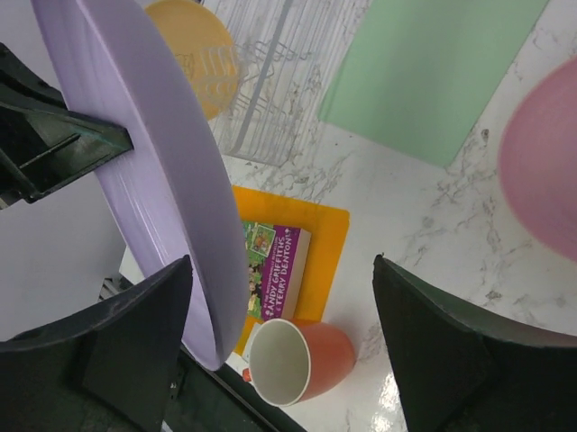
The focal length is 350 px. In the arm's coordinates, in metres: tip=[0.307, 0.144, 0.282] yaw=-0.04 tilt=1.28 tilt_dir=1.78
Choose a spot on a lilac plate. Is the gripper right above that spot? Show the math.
Lilac plate: pixel (117, 71)
Where the gripper would land: (282, 265)
Offset right in the picture ≈ 0.003 m
Offset up in the picture ≈ 0.047 m
Picture right, in the arm's axes = (cos(yaw), sin(yaw)) = (cos(-0.04), sin(-0.04)) = (0.999, -0.040)
Picture up, in the arm's axes = (-sin(yaw), cos(yaw)) = (0.040, 0.999)
Move = offset right × picture right + offset up × picture up = 0.003 × (0.999, -0.040) + 0.047 × (0.040, 0.999) = (0.005, 0.047) m
Target = tip + move = (0.307, 0.144) + (0.005, 0.047) = (0.312, 0.191) m
Distance to move = √(0.005² + 0.047²) = 0.047 m
Lined up (within 0.02 m)? 0.047 ≥ 0.02, so no
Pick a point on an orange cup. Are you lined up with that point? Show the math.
Orange cup: pixel (299, 360)
Where the gripper would land: (282, 265)
Offset right in the picture ≈ -0.166 m (measured in the arm's xy plane; from this camera angle, the point appears right of the landing spot)
Offset up in the picture ≈ -0.055 m
Picture right, in the arm's axes = (cos(yaw), sin(yaw)) = (cos(-0.04), sin(-0.04)) = (0.999, -0.040)
Picture up, in the arm's axes = (-sin(yaw), cos(yaw)) = (0.040, 0.999)
Move = offset right × picture right + offset up × picture up = -0.166 × (0.999, -0.040) + (-0.055) × (0.040, 0.999) = (-0.168, -0.048) m
Target = tip + move = (0.307, 0.144) + (-0.168, -0.048) = (0.139, 0.096) m
Distance to move = √((-0.168)² + (-0.048)²) = 0.175 m
Lined up (within 0.02 m)? 0.175 ≥ 0.02, so no
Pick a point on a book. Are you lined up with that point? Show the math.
Book: pixel (277, 247)
Where the gripper would land: (282, 265)
Offset right in the picture ≈ -0.213 m
Offset up in the picture ≈ 0.086 m
Picture right, in the arm's axes = (cos(yaw), sin(yaw)) = (cos(-0.04), sin(-0.04)) = (0.999, -0.040)
Picture up, in the arm's axes = (-sin(yaw), cos(yaw)) = (0.040, 0.999)
Move = offset right × picture right + offset up × picture up = -0.213 × (0.999, -0.040) + 0.086 × (0.040, 0.999) = (-0.209, 0.094) m
Target = tip + move = (0.307, 0.144) + (-0.209, 0.094) = (0.098, 0.238) m
Distance to move = √((-0.209)² + 0.094²) = 0.229 m
Lined up (within 0.02 m)? 0.229 ≥ 0.02, so no
